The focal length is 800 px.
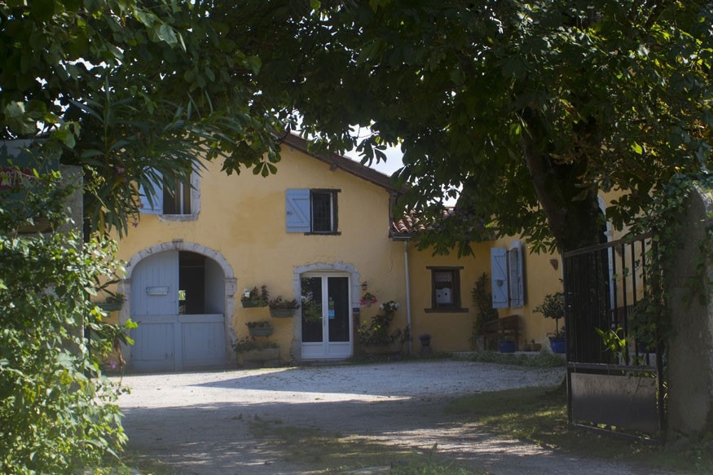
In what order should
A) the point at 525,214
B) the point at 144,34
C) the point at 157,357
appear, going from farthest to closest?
the point at 157,357 > the point at 525,214 > the point at 144,34

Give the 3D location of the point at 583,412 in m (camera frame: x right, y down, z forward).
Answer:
(1.89, 1.46, 6.69)

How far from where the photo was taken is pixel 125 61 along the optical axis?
200 inches

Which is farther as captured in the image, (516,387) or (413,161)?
(516,387)

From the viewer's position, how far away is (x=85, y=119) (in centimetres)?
486

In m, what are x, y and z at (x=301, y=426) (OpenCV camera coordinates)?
(-0.56, 1.90, 8.09)

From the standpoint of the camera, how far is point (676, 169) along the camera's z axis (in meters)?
6.78

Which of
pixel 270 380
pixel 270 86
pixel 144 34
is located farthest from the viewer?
pixel 270 380

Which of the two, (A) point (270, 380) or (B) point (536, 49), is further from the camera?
(A) point (270, 380)

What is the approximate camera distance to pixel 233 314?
18344mm

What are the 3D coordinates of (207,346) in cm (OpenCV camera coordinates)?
(-341, 250, 1838)

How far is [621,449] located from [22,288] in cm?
438

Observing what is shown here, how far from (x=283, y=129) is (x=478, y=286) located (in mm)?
11602

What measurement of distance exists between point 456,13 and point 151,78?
2454mm

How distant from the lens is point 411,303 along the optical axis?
19.5m

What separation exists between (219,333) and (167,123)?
45.9ft

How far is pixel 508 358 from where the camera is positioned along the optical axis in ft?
54.0

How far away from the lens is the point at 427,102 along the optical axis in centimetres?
723

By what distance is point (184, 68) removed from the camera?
5879 mm

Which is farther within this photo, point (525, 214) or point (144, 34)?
point (525, 214)

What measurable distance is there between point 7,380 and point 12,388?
0.05 m

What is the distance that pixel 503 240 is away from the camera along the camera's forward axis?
63.7 ft

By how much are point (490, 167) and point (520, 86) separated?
147cm
